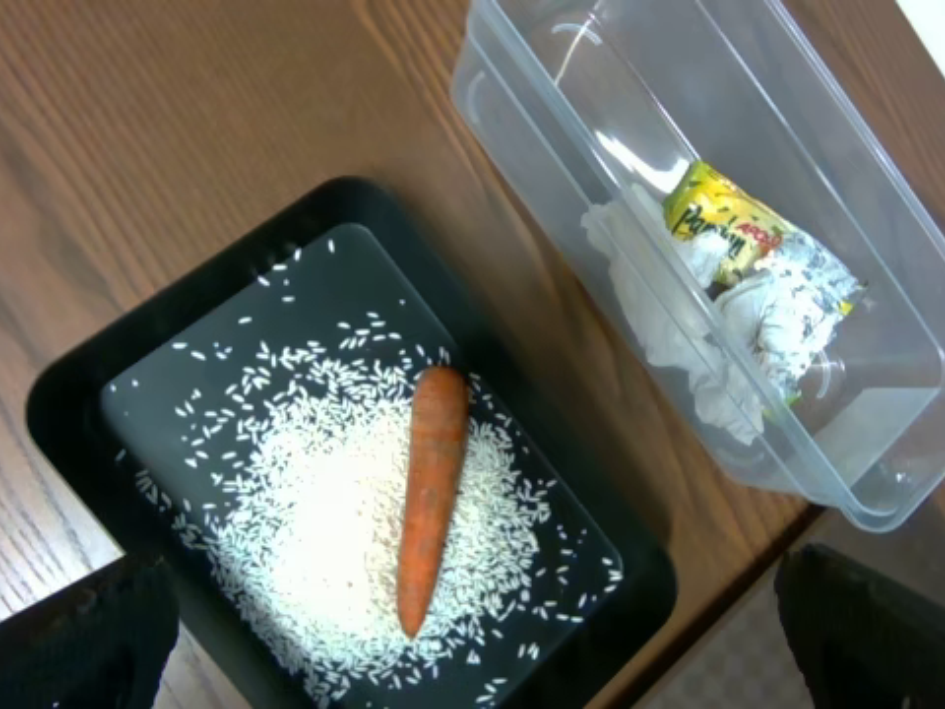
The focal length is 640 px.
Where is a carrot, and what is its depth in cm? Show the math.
Position in the image: (440, 404)
Edges: (420, 628), (444, 367)
Span in pixels = sqrt((444 - 420)^2 + (628 - 367)^2) = 262 px
True span ≈ 12.8 cm
Distance = focal length * true span / span in pixels = 640 * 12.8 / 262 = 31.3 cm
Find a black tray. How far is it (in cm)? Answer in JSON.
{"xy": [99, 414], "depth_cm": 29.7}
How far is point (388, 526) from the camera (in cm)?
32.3
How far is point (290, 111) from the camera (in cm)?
33.8
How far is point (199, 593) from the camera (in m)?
0.298
